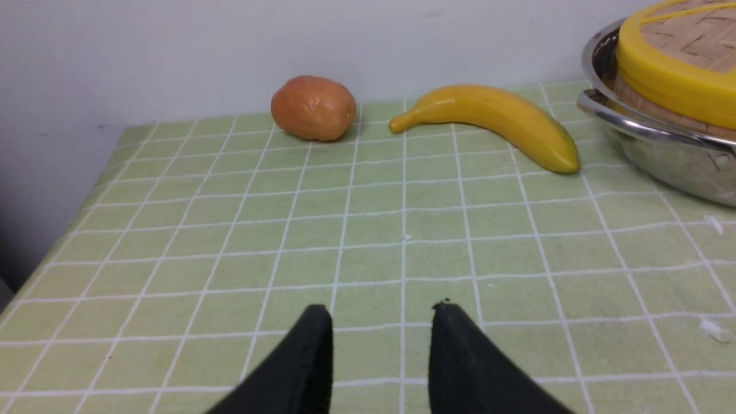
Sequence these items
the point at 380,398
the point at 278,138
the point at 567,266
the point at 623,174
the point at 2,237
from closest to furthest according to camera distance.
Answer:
the point at 380,398 → the point at 567,266 → the point at 623,174 → the point at 278,138 → the point at 2,237

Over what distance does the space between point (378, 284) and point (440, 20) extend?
0.968ft

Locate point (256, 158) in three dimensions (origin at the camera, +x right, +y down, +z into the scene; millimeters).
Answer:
(-108, -52, 489)

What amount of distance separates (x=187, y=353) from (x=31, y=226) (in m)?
0.52

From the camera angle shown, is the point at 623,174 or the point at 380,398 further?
the point at 623,174

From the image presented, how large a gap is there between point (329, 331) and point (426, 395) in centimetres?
19.0

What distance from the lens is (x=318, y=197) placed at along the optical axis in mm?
429

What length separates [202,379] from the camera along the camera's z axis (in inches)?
11.66

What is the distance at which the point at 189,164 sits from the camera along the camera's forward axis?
49.1 cm

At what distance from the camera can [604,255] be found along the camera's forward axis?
34.3 centimetres

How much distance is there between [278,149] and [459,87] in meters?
0.18

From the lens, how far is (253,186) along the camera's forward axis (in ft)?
1.48

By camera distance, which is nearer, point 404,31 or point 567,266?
point 567,266

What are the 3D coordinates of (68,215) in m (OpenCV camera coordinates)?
(-0.394, 0.003, 0.680)

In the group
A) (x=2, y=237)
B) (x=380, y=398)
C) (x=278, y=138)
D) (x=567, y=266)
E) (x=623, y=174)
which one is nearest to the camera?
(x=380, y=398)

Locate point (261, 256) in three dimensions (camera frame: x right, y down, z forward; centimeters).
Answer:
(-7.9, 3.1, 37.7)

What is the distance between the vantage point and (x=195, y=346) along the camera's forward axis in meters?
0.32

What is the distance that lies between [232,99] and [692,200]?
1.448 feet

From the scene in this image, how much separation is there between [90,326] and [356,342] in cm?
17.5

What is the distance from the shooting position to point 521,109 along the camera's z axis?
453mm

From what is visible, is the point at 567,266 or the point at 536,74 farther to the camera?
the point at 536,74

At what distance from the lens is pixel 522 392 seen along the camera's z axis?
0.08 m

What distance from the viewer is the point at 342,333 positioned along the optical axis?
31.2 cm
